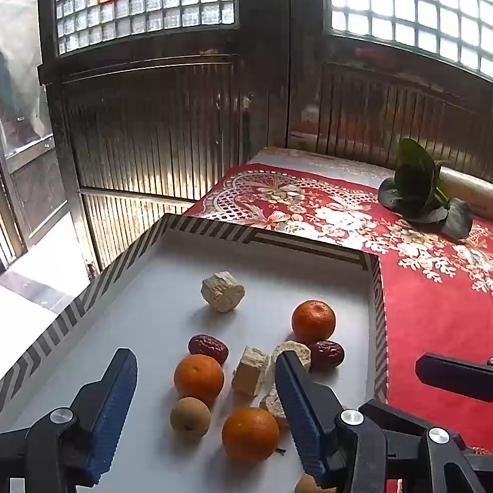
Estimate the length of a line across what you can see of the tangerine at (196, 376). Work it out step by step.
Actual span ~ 3.1 cm
Endpoints: (174, 371), (223, 384)
Span in the image = sqrt((223 - 174)**2 + (384 - 371)**2) = 51 px
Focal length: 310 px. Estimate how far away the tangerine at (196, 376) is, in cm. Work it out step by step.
Depth = focal length * actual span / span in the image = 310 * 3.1 / 51 = 18.8 cm
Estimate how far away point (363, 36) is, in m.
0.445
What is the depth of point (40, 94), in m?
1.602
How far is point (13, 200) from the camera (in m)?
1.618
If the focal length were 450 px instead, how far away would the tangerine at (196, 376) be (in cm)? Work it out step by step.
Depth = focal length * actual span / span in the image = 450 * 3.1 / 51 = 27.4 cm
